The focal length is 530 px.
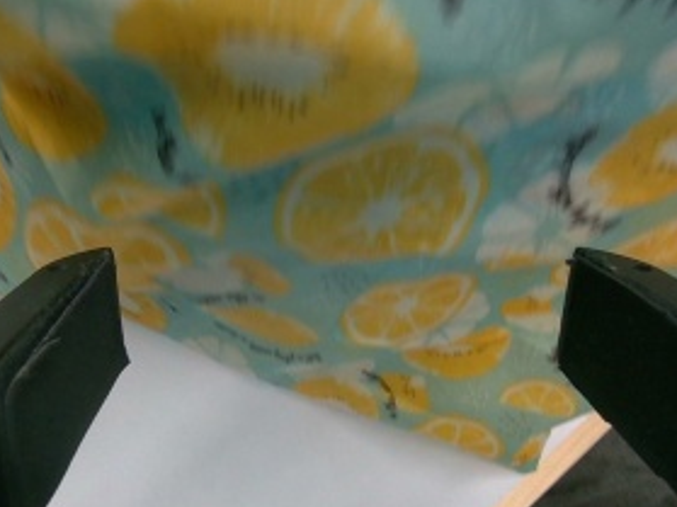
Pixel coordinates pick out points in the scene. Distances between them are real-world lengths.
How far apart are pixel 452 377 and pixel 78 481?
7.36 inches

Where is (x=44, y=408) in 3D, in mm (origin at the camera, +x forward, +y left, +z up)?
(67, 39, -21)

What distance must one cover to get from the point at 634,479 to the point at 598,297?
0.488m

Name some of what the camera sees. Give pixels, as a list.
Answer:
- cloth [357,107]

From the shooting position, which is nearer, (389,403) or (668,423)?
(668,423)

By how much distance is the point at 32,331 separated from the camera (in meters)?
0.065

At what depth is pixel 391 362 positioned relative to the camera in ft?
0.825

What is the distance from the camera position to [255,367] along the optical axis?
0.270 m

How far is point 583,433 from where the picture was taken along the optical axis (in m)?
0.356

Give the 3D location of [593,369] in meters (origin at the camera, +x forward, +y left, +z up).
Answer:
(0.094, -0.043, -0.020)

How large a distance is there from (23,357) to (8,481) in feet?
0.049

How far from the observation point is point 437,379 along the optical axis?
0.848ft

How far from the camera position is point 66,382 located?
0.072 meters

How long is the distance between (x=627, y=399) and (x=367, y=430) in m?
0.230

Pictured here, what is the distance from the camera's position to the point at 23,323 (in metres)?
0.065

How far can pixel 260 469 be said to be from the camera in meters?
0.276

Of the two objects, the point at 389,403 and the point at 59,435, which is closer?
the point at 59,435
